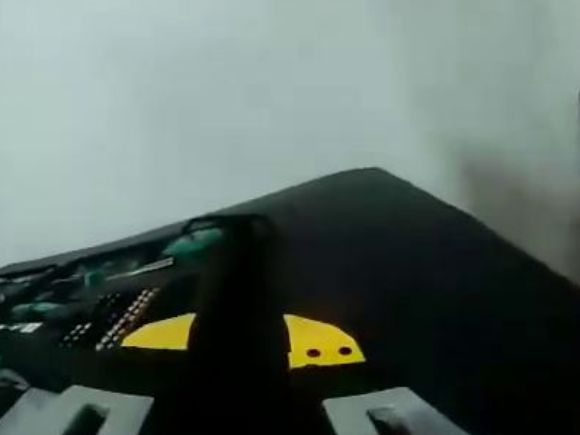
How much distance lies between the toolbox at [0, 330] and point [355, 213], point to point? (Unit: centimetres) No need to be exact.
34 centimeters.

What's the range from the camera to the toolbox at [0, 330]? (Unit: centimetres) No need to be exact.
17 centimeters.

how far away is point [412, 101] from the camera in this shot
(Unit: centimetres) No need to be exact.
52 centimeters.

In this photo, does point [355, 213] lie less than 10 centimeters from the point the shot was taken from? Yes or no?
No.

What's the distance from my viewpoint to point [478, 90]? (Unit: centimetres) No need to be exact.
50 centimeters.

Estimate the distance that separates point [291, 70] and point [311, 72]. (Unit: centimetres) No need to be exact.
4 centimeters.

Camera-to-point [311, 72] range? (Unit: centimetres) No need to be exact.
51 centimeters.

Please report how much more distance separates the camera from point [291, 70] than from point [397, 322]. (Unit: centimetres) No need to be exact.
39 centimeters.

